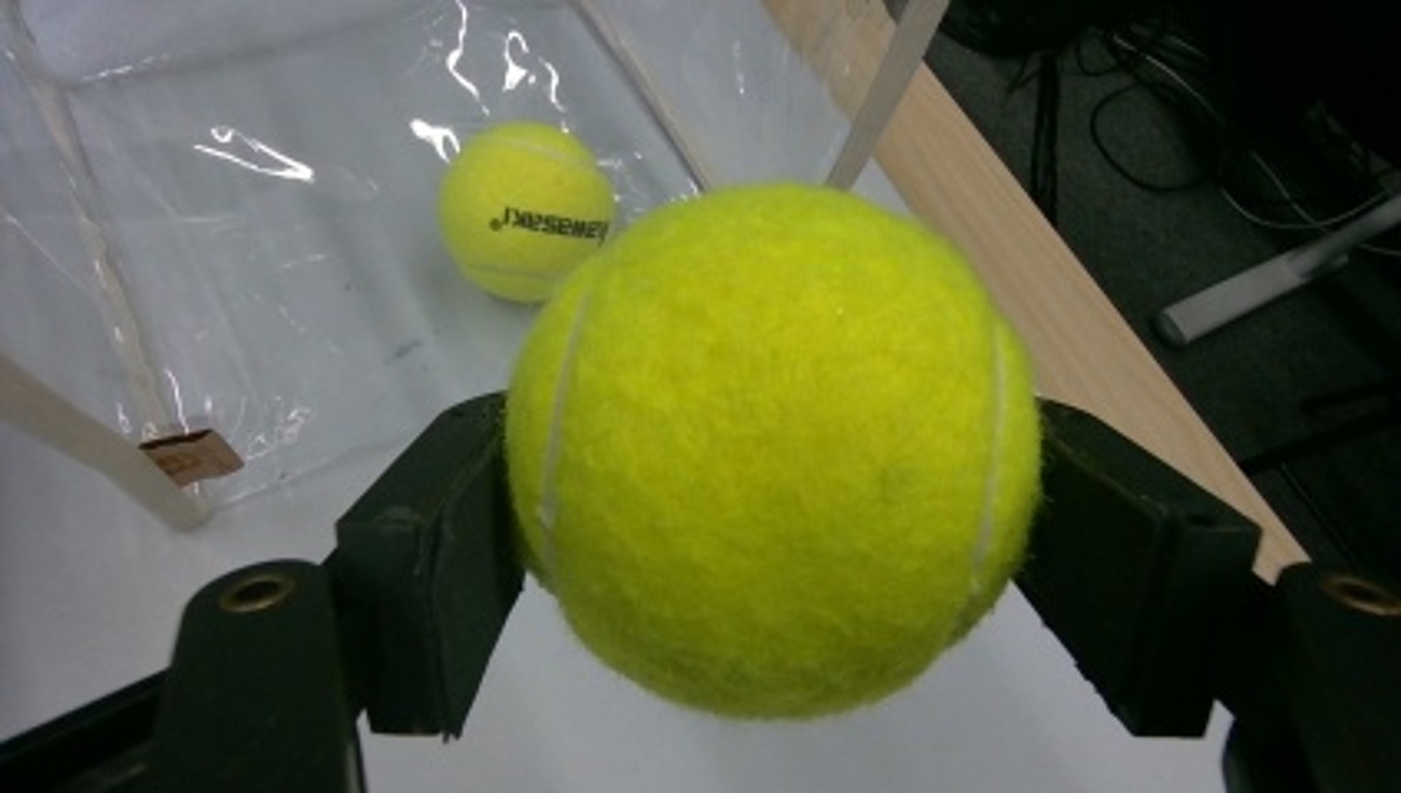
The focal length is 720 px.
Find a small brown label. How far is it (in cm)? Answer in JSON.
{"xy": [193, 454], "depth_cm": 20.6}
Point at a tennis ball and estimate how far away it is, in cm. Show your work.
Location: (527, 189)
Opposite edges: (460, 263), (585, 146)
Apparent span = sqrt((585 - 460)^2 + (263 - 146)^2) = 171 px
Physical span: about 6.2 cm
Distance = focal length * physical span / apparent span = 720 * 6.2 / 171 = 26.1 cm
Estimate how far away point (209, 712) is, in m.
0.05
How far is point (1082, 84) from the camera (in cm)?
146.9
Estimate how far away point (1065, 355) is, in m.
0.37
